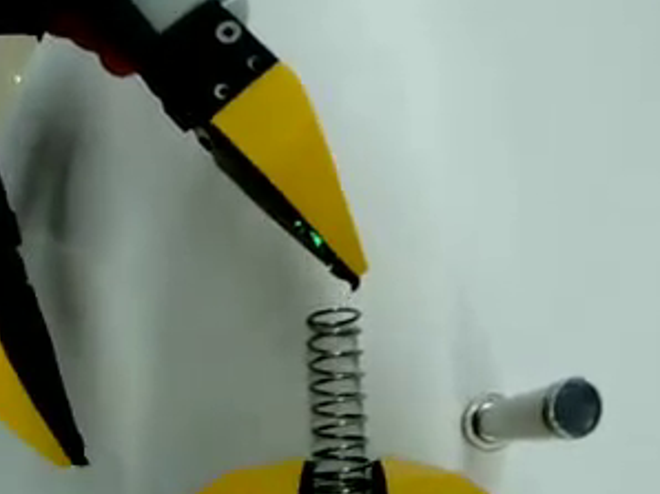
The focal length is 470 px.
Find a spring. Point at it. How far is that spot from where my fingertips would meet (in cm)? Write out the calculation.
Where the fingertips would meet: pixel (357, 455), depth ~ 12.5 cm
Spring: pixel (333, 326), depth ~ 13.6 cm
Ahead = object depth - fingertip depth = 13.6 - 12.5 = 1.1 cm
Right of the fingertips ~ -0.7 cm
Down from the fingertips ~ -3.7 cm
Total distance = sqrt(ahead**2 + right**2 + down**2) = sqrt(1.1**2 + (-0.7)**2 + (-3.7)**2) = 3.9 cm
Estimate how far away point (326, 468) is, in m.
0.12
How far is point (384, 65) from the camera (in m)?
0.18
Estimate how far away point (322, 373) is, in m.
0.13
